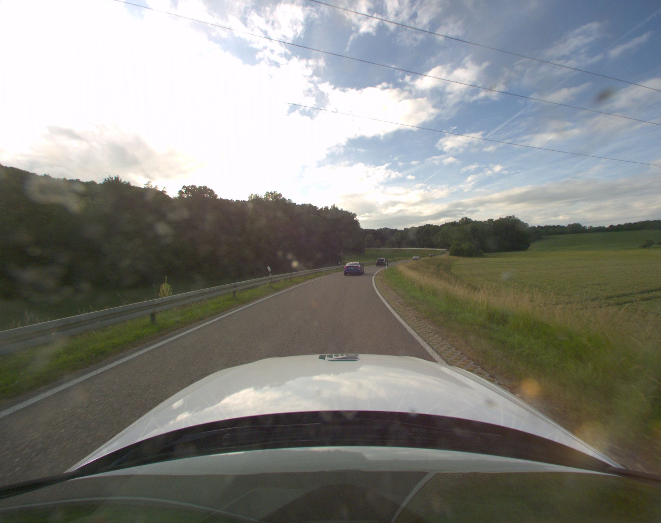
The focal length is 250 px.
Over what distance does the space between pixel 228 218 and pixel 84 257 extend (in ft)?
94.6

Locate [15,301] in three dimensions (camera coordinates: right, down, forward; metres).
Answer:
(-55.24, 6.86, 44.77)

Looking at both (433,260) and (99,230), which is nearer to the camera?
(99,230)

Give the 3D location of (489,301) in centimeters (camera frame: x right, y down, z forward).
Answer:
(475, 116, 732)

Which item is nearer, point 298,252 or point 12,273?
point 12,273

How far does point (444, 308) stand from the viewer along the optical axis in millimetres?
7438

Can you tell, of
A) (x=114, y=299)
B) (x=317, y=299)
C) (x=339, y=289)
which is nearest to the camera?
(x=317, y=299)

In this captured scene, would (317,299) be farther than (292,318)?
Yes

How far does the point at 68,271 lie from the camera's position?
1996 inches

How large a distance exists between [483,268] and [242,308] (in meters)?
57.0

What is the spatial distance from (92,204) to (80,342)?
248 ft

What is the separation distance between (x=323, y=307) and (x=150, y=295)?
170 feet

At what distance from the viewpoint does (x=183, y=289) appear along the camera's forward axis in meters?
52.9

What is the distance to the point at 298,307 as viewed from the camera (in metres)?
8.41

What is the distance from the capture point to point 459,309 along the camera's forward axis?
736cm

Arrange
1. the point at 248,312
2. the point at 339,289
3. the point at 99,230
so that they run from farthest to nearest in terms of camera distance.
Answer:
the point at 99,230 > the point at 339,289 > the point at 248,312

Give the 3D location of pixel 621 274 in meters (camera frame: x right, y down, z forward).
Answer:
(42.09, 1.80, 35.02)

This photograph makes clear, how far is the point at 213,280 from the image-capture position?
203 feet

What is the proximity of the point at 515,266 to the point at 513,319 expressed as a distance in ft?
202

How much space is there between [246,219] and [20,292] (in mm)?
44177

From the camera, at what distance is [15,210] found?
54280mm

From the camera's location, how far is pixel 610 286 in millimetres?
26661

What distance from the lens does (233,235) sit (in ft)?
211
